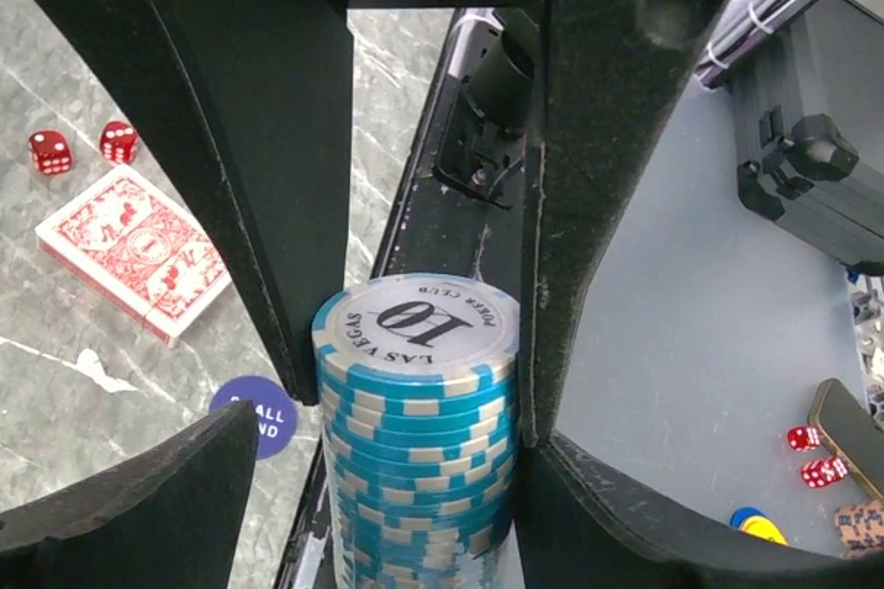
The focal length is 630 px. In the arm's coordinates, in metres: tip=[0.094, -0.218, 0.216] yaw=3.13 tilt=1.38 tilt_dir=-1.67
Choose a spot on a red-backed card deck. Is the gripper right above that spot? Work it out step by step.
Red-backed card deck: pixel (129, 241)
Where the gripper would land: (378, 417)
Gap right in the image ≈ -0.077 m
Gap up in the image ≈ 0.151 m
Image right, in the arm's axes = (cos(yaw), sin(yaw)) = (cos(3.13), sin(3.13)) = (-1.000, 0.012)
Image up, in the arm's axes = (-sin(yaw), cos(yaw)) = (-0.012, -1.000)
Move = gap right × image right + gap up × image up = -0.077 × (-1.000, 0.012) + 0.151 × (-0.012, -1.000) = (0.075, -0.152) m
Goal = tip + move = (0.094, -0.218) + (0.075, -0.152) = (0.169, -0.370) m
Length of the move = √(0.075² + (-0.152)²) = 0.169 m
Lined up (within 0.02 m)? 0.169 ≥ 0.02, so no
